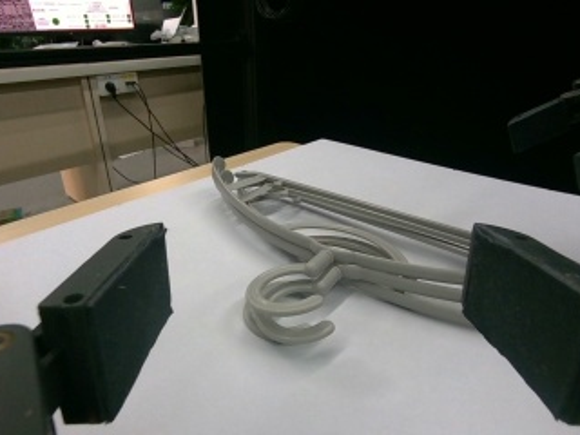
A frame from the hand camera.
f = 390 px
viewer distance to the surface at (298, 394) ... 23.7 centimetres
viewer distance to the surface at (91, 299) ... 6.4 centimetres
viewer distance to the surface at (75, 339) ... 6.4 centimetres
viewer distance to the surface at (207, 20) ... 135.2 centimetres
